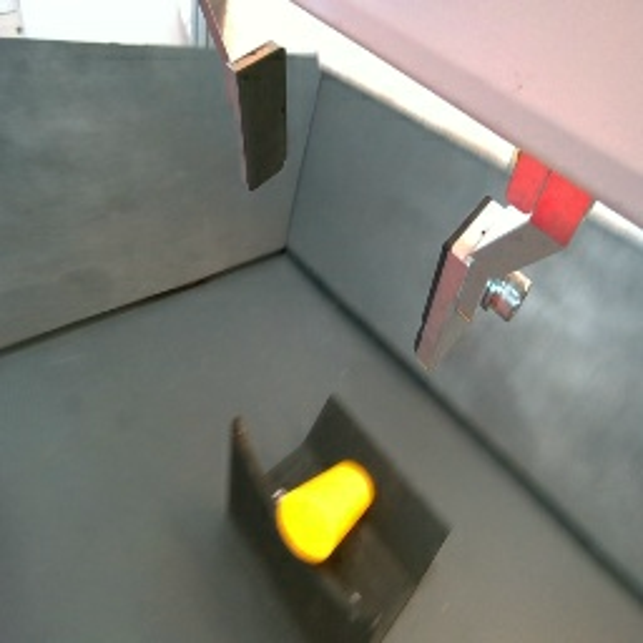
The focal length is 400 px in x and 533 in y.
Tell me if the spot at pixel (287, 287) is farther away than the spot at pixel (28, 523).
yes
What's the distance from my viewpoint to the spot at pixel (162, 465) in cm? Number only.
31
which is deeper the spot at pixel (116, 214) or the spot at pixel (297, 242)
spot at pixel (297, 242)
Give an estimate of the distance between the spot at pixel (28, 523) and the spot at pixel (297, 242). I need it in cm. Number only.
36
